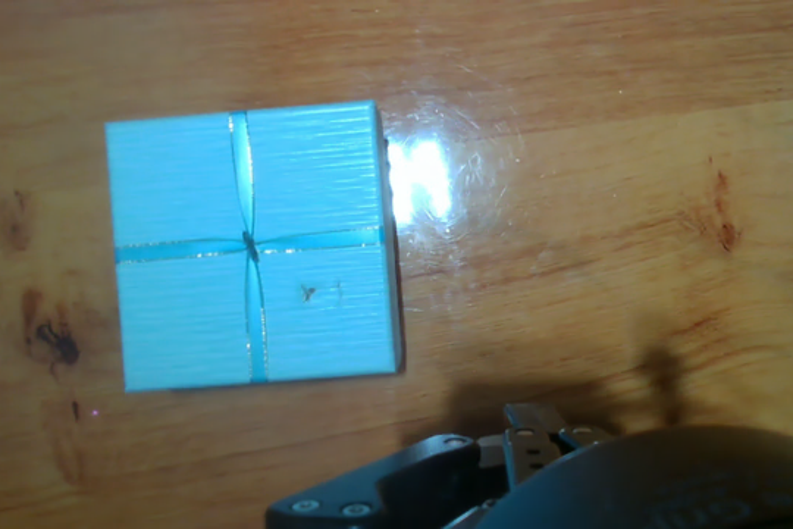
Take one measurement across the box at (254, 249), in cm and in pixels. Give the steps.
True span ≈ 14.7 cm
Edge pixels: (244, 112), (265, 380)
Span in pixels = √((265 - 244)² + (380 - 112)²) = 269 px
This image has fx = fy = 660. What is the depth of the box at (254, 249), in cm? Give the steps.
Distance from the camera = focal length × true span / span in pixels = 660 × 14.7 / 269 = 36.1 cm
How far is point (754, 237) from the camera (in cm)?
43.1
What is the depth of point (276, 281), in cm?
36.5
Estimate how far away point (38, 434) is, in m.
0.45
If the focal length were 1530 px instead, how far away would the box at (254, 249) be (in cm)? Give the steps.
Distance from the camera = focal length × true span / span in pixels = 1530 × 14.7 / 269 = 83.6 cm
